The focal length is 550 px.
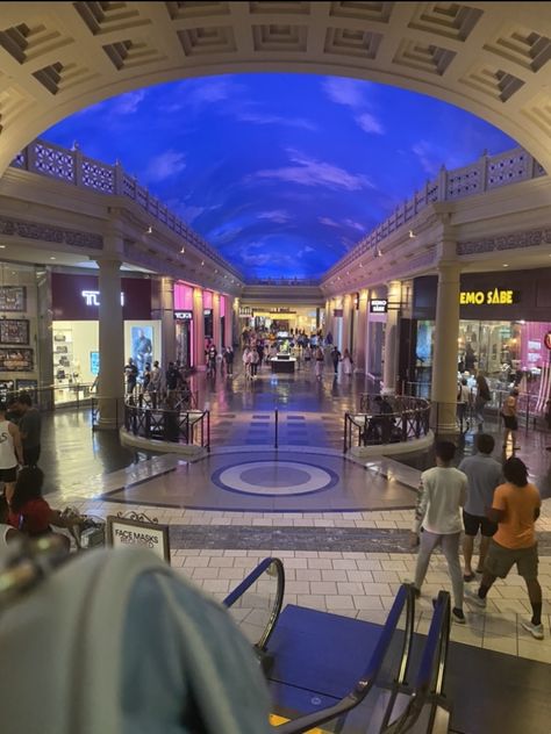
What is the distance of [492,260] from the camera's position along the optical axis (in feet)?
45.3

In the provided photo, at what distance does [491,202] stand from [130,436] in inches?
398

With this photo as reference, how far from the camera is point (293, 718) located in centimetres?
391

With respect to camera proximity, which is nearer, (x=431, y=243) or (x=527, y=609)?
(x=527, y=609)

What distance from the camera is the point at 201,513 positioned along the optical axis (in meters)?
8.46

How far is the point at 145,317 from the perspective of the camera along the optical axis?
19594mm

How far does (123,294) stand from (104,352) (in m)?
4.08

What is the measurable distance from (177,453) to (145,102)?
15961 mm

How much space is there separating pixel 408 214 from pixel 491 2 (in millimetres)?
17894

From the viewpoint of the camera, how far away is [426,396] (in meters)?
20.2

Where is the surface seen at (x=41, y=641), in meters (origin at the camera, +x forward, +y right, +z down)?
(0.89, -0.38, 0.44)

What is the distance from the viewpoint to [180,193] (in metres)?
32.2

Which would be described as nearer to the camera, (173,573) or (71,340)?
(173,573)

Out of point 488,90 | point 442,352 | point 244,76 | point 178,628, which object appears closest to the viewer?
point 178,628

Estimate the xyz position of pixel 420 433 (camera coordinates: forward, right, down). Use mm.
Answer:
(13992, 3674, 1697)

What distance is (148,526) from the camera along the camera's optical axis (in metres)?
4.88

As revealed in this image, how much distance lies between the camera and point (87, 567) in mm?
967

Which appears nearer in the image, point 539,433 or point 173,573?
point 173,573

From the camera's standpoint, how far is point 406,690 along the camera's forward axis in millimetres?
3934

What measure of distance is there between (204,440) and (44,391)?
7294mm

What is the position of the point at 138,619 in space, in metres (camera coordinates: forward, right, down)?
(0.93, -0.23, 0.43)

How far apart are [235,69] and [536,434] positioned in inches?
498

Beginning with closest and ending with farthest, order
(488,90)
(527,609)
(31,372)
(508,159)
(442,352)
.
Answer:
(527,609)
(488,90)
(508,159)
(442,352)
(31,372)
